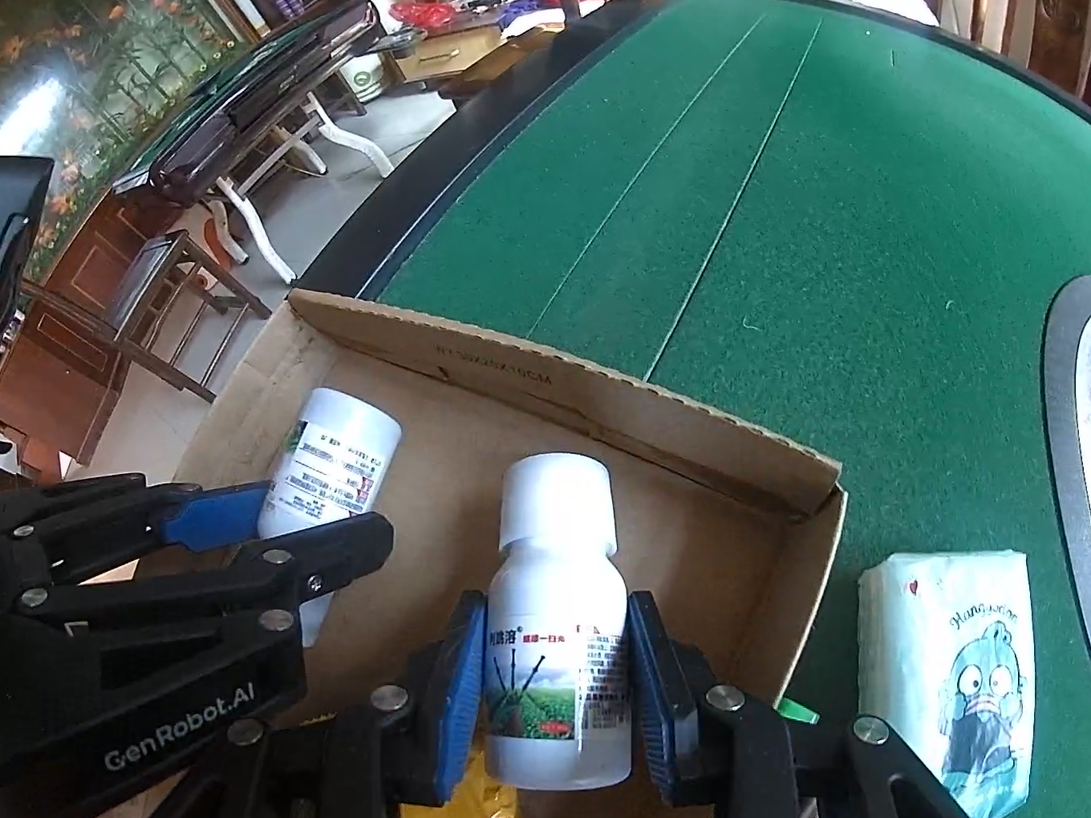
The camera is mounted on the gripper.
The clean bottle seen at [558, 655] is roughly 32 mm across.
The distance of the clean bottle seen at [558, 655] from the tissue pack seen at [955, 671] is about 98 mm.
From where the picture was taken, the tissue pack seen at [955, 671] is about 86 mm away.
